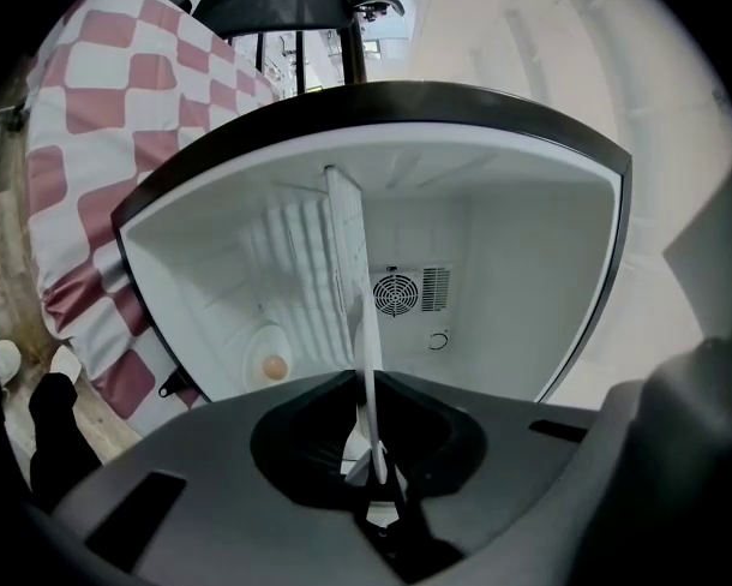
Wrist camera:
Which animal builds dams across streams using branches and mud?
The beaver
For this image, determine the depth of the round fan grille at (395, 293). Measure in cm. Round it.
31 centimeters
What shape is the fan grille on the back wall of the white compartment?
Round
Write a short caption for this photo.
Gripper reaching into a white-lined compartment
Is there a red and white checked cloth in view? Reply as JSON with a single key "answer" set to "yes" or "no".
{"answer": "yes"}
